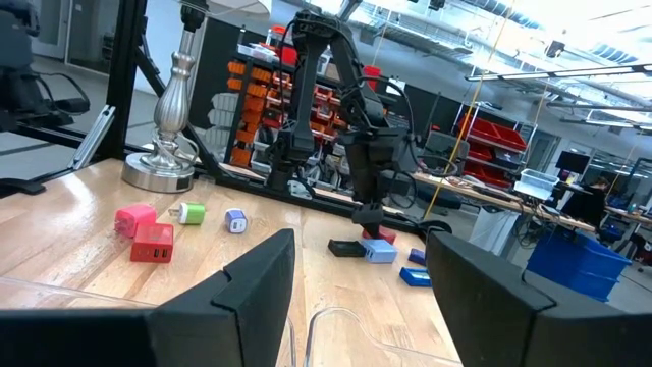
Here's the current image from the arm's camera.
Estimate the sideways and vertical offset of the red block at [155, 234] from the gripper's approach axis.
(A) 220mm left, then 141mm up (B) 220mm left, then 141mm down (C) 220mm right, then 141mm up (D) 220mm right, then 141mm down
B
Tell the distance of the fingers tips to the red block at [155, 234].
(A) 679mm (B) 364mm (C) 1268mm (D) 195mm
B
